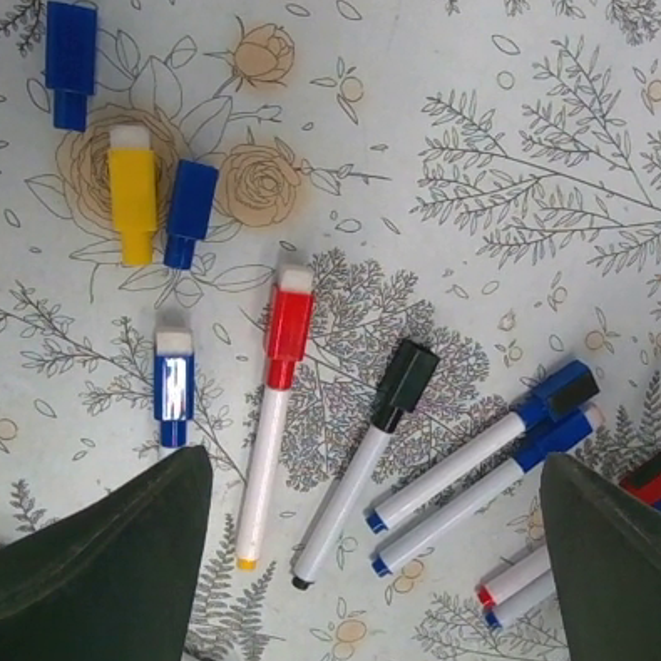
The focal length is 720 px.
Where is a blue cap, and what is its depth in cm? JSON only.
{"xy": [71, 61], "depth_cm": 19.9}
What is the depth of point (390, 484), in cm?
28.4
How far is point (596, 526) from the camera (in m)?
0.111
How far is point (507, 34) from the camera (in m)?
0.244
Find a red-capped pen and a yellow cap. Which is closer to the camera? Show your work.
Red-capped pen: pixel (276, 405), depth ≈ 25.0 cm
Yellow cap: pixel (129, 193), depth ≈ 21.3 cm
Comparison: 21.3 < 25.0
Closer: yellow cap
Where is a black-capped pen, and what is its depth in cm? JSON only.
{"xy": [367, 452], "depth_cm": 26.7}
